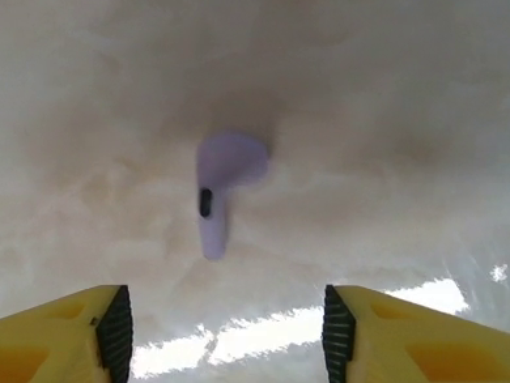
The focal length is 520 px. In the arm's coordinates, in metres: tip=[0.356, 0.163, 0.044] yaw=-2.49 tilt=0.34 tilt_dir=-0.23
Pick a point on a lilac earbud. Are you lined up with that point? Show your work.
Lilac earbud: at (232, 160)
Where the gripper would land: (258, 233)
Gap right in the picture ≈ -0.006 m
Gap up in the picture ≈ 0.020 m
Picture right, in the arm's axes = (cos(yaw), sin(yaw)) = (cos(-2.49), sin(-2.49)) = (-0.795, -0.606)
Picture up, in the arm's axes = (-sin(yaw), cos(yaw)) = (0.606, -0.795)
Move = gap right × picture right + gap up × picture up = -0.006 × (-0.795, -0.606) + 0.020 × (0.606, -0.795) = (0.017, -0.012) m
Target = tip + move = (0.356, 0.163) + (0.017, -0.012) = (0.373, 0.151) m
Length of the move = √(0.017² + (-0.012)²) = 0.021 m
Lined up (within 0.02 m)? 0.021 ≥ 0.02, so no
